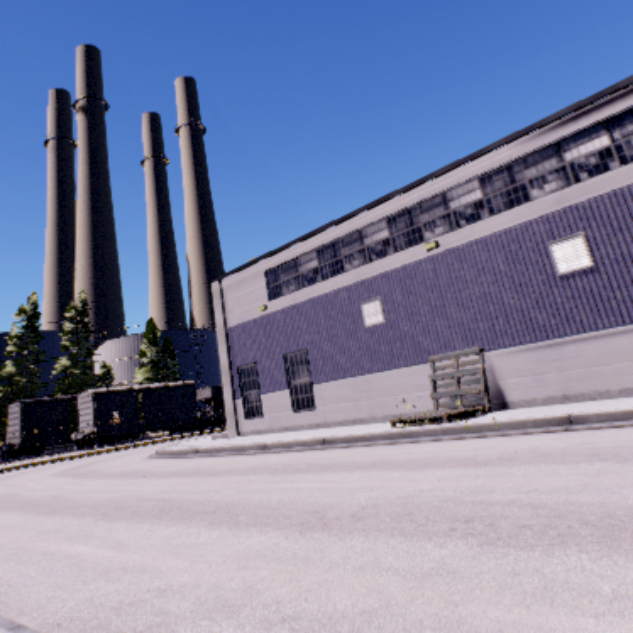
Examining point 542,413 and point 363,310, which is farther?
point 363,310

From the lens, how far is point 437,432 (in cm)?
1421

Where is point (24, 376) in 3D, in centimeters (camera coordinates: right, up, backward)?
(-2925, -575, -5313)

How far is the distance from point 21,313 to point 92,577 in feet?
186

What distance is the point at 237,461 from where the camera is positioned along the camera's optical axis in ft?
53.7

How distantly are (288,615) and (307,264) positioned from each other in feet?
66.8

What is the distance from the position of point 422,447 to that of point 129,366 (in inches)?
2625

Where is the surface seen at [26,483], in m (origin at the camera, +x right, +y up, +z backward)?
(-10.58, -5.88, -19.92)

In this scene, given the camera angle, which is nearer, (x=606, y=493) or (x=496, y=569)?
(x=496, y=569)

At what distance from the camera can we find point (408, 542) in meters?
5.06

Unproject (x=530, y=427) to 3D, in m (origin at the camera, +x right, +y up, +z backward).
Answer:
(4.53, -2.24, -12.74)

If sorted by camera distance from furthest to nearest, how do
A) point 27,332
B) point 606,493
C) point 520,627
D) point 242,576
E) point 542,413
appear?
point 27,332
point 542,413
point 606,493
point 242,576
point 520,627

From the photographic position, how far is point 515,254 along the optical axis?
16973mm

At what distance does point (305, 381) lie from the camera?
78.3ft

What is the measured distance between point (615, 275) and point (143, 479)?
1356cm

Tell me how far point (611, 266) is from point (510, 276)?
2774 mm

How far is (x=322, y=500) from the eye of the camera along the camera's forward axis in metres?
7.77

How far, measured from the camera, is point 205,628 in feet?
12.0

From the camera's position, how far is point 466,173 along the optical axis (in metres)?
18.0

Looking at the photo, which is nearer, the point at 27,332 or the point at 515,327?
the point at 515,327

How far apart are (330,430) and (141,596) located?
52.9 feet

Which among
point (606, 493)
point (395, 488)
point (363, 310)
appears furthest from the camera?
point (363, 310)

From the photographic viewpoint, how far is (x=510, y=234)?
17.0m
